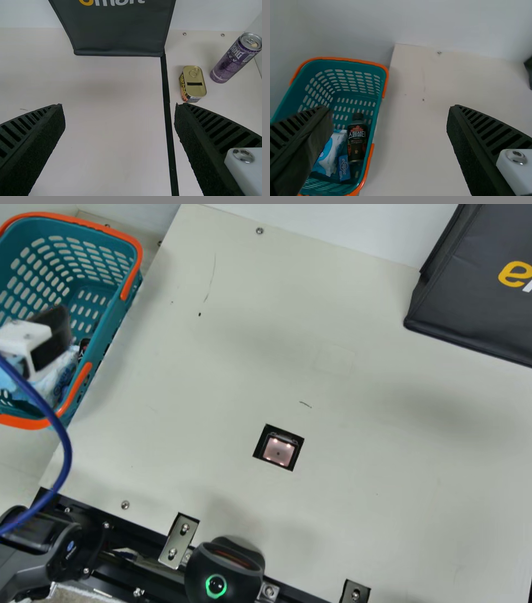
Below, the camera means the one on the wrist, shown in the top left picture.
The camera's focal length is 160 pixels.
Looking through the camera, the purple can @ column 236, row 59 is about 39.9 cm away.
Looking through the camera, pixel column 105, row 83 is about 49.5 cm away.
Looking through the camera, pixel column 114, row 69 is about 51.6 cm away.
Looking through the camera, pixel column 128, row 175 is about 38.9 cm away.
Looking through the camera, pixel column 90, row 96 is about 47.4 cm away.
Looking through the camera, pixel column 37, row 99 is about 46.8 cm away.
